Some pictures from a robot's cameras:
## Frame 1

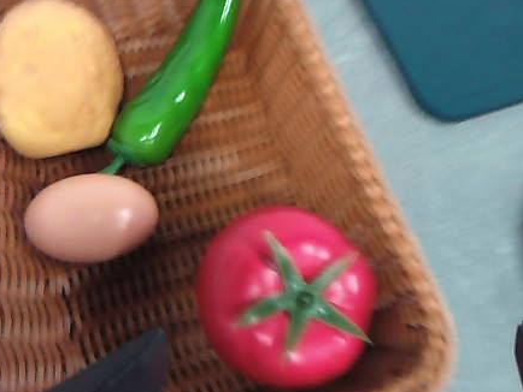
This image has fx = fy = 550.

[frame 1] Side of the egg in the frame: left.
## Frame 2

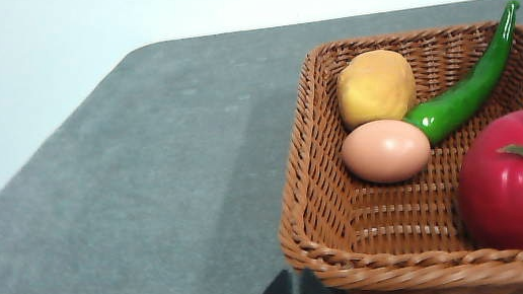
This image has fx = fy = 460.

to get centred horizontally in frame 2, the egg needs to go left.
